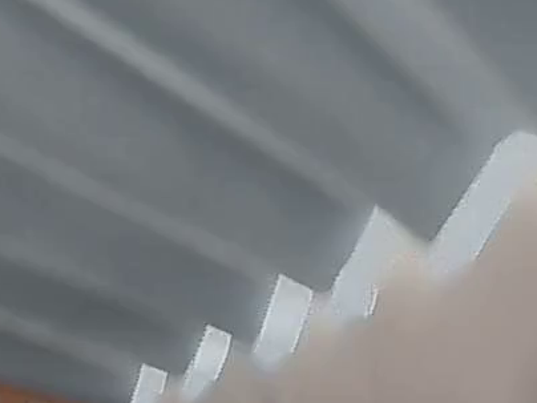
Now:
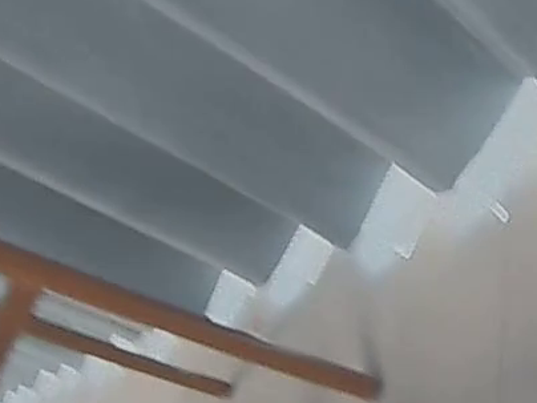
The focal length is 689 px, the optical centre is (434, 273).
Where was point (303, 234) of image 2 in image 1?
[208, 342]
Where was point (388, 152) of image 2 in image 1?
[271, 275]
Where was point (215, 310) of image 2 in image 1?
out of view
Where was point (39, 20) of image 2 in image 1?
out of view
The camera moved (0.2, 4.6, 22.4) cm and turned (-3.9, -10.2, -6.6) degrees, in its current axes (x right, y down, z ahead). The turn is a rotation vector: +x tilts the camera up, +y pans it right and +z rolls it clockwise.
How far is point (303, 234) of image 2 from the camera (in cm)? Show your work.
Match in image 1: (208, 342)
Lens distortion: too large to triangulate
Depth ≈ 98.6 cm
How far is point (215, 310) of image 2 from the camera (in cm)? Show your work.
Match in image 1: out of view, so can't triangulate
Depth ≈ 111.0 cm
